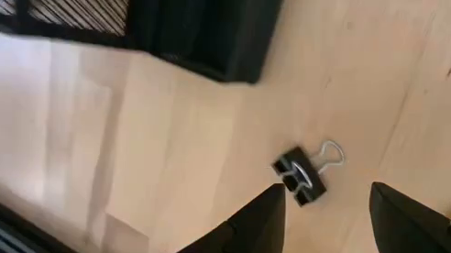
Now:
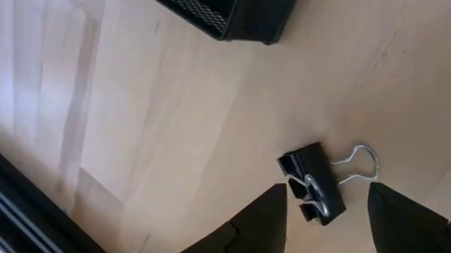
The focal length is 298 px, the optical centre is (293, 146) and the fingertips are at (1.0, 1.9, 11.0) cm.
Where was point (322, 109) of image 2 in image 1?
[296, 123]
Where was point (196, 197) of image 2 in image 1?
[212, 213]
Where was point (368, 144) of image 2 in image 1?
[332, 140]
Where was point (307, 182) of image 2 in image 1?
[294, 174]
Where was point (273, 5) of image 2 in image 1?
[253, 59]
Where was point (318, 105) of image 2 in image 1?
[293, 121]
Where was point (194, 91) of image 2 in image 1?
[203, 128]
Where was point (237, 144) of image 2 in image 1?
[239, 161]
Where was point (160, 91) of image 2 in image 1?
[175, 134]
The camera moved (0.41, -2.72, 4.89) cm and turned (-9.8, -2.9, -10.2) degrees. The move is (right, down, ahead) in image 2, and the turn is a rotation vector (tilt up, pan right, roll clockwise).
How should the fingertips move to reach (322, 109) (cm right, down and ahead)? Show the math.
Match in image 1: (296, 123)
Lens distortion: small
Without the rotation = (296, 123) rotated by (9.8, 2.9, 10.2) degrees = (320, 73)
Shift in y = 73 - 109 = -36 px
Pixels from centre = 73 - 146 = -73 px
Depth = (focal length * move down - pixels from centre * move ahead) / shift = (298 * (-2.72) - (-73) * 4.89) / (-36) = (-810.56 - (-356.97)) / (-36) = -453.59 / (-36) = 12.6 cm
Right of the camera = (x - centre x) * depth / focal length = (322 - 293) * 12.6 / 298 = 1.2 cm
Down from the camera = (y - centre y) * depth / focal length = (109 - 146) * 12.6 / 298 = -1.6 cm
From the fingertips = (right, down, depth) - fingertips = (1.2, -1.6, 12.6) - (1.0, 1.9, 11.0) = (0.2, -3.5, 1.6) cm
Between the fingers? no
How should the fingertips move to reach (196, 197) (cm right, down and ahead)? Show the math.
Match in image 1: (212, 213)
Lens distortion: small
Without the rotation = (212, 213) rotated by (9.8, 2.9, 10.2) degrees = (224, 147)
Shift in y = 147 - 197 = -50 px
Pixels from centre = 147 - 146 = 1 px
Depth = (focal length * move down - pixels from centre * move ahead) / shift = (298 * (-2.72) - 1 * 4.89) / (-50) = (-810.56 - 4.89) / (-50) = -815.45 / (-50) = 16.3 cm
Right of the camera = (x - centre x) * depth / focal length = (196 - 293) * 16.3 / 298 = -5.3 cm
Down from the camera = (y - centre y) * depth / focal length = (197 - 146) * 16.3 / 298 = 2.8 cm
From the fingertips = (right, down, depth) - fingertips = (-5.3, 2.8, 16.3) - (1.0, 1.9, 11.0) = (-6.3, 0.9, 5.3) cm
Between the fingers? no
